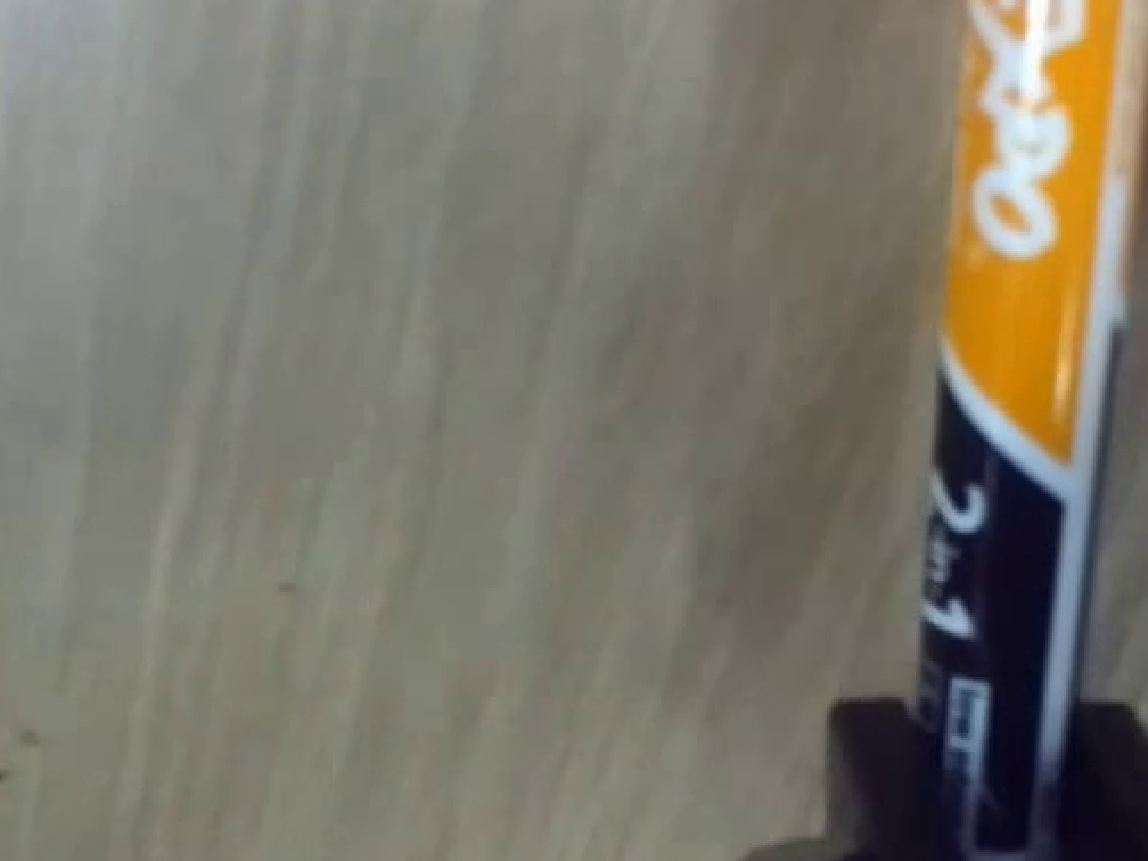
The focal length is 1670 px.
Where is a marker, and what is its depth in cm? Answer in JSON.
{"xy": [1017, 347], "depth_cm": 13.9}
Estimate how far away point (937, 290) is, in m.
0.168
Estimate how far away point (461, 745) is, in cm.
19.8
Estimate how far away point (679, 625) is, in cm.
18.7
